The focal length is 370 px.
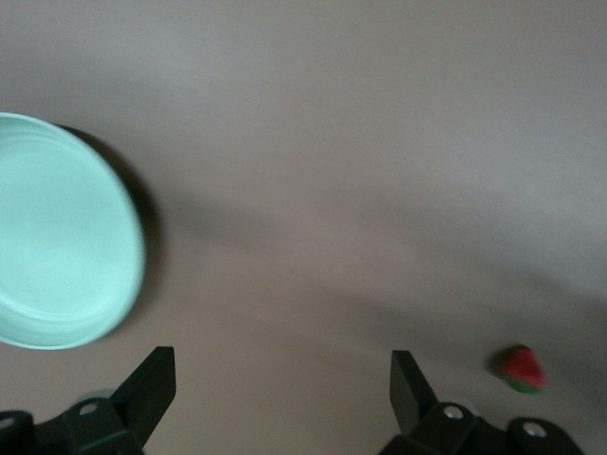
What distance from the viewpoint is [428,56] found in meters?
0.267

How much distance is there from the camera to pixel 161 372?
137 millimetres

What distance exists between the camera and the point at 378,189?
0.293 metres

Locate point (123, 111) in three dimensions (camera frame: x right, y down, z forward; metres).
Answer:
(-0.146, -0.096, 0.291)

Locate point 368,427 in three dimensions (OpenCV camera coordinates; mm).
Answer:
(59, 186, 346)

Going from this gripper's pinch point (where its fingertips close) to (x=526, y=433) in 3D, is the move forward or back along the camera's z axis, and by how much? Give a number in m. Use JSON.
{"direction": "back", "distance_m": 0.070}

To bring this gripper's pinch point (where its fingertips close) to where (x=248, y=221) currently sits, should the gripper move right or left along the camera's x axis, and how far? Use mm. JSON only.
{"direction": "left", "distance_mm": 38}

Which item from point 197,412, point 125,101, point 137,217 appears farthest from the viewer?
point 197,412

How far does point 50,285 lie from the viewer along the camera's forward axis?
0.326 m

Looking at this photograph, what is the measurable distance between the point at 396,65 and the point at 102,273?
0.969ft

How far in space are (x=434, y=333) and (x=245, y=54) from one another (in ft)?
0.907

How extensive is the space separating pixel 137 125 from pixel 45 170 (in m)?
0.088

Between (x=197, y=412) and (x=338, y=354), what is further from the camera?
(x=197, y=412)

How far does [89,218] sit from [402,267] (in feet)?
0.876

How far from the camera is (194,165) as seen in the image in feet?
0.977

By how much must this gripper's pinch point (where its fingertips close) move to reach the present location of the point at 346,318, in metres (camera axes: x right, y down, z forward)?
(0.045, 0.014, 0.157)

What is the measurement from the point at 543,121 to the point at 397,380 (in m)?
0.241

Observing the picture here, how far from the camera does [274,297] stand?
321 mm

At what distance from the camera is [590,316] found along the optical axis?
30.8 cm

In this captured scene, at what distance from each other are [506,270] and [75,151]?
0.364 metres

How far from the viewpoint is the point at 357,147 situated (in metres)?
0.286

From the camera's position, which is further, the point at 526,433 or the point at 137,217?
the point at 137,217

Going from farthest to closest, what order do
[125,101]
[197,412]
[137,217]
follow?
1. [197,412]
2. [137,217]
3. [125,101]

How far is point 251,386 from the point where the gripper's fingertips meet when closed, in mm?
202

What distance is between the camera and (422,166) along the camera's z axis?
11.28 inches

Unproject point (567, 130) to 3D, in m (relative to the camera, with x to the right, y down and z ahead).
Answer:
(0.196, -0.076, 0.273)

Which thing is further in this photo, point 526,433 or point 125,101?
point 125,101
